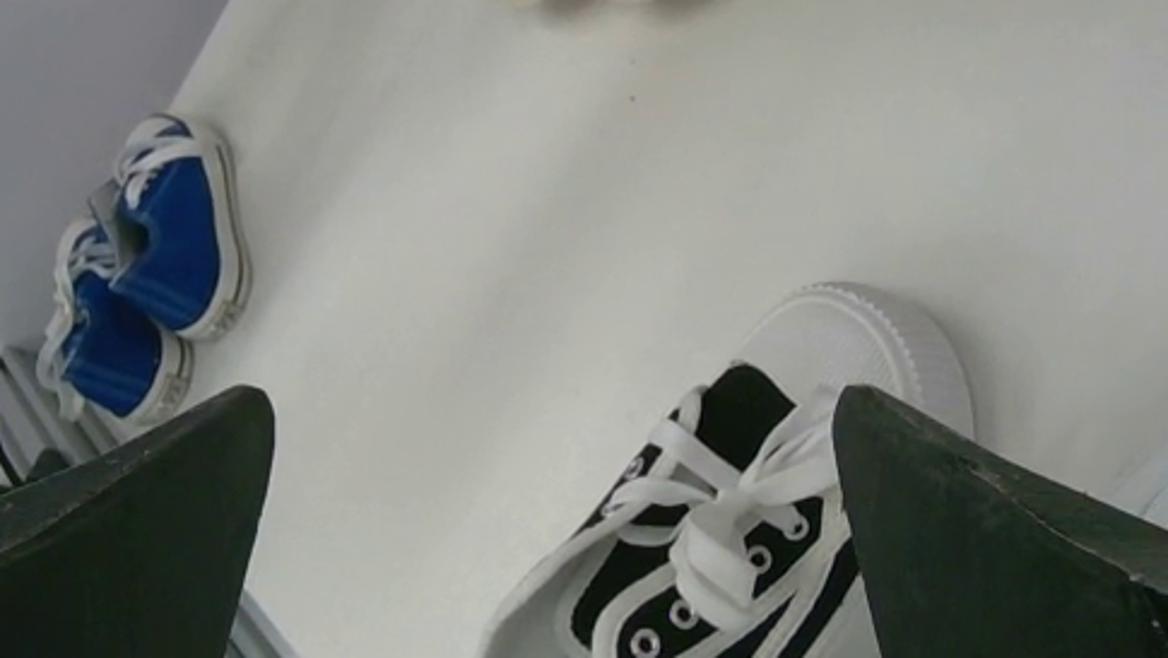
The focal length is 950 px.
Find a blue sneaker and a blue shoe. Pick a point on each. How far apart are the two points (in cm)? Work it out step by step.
Blue sneaker: pixel (107, 355), depth ~ 62.4 cm
Blue shoe: pixel (177, 206), depth ~ 66.7 cm
Gap in the image plane ~ 10.7 cm
Depth gap = 66.7 - 62.4 = 4.3 cm
Distance = sqrt(gap in the image plane**2 + depth gap**2) = sqrt(10.7**2 + 4.3**2) = 11.5 cm
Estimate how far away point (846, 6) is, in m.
0.421
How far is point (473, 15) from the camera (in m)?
0.607
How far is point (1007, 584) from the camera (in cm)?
9.2
